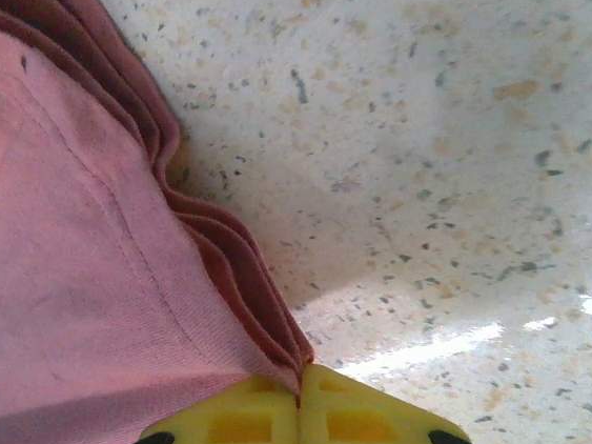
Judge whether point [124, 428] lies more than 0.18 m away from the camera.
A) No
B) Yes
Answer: A
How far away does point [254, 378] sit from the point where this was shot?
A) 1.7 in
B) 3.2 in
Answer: B
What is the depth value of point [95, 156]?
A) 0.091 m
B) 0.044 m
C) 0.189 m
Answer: A
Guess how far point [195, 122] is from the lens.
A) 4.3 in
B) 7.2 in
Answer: A
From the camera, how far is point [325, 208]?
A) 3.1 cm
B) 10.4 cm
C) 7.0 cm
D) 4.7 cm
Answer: B
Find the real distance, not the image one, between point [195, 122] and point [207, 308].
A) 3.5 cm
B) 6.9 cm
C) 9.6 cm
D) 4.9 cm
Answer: D
